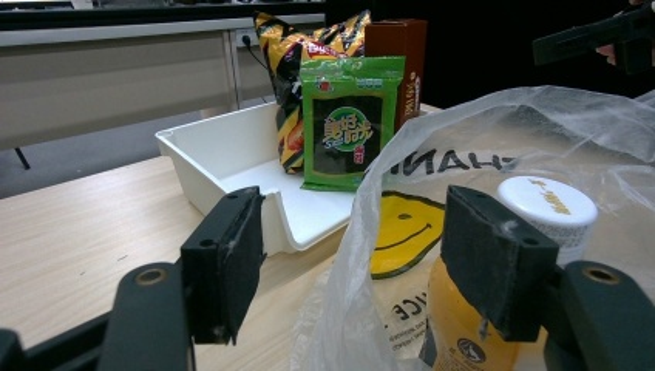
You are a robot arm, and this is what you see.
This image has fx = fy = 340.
Input: closer one? point x=431, y=217 / point x=513, y=302
Output: Point x=513, y=302 is in front.
Input: Where in the image can you see a bottle?
Output: x=462, y=326
Input: Report the depth value at the plastic bag located at x=495, y=132.
Output: The depth is 0.262 m.
Input: depth check: point x=275, y=82 vs point x=10, y=166, which is farther
Output: Point x=10, y=166 is more distant.
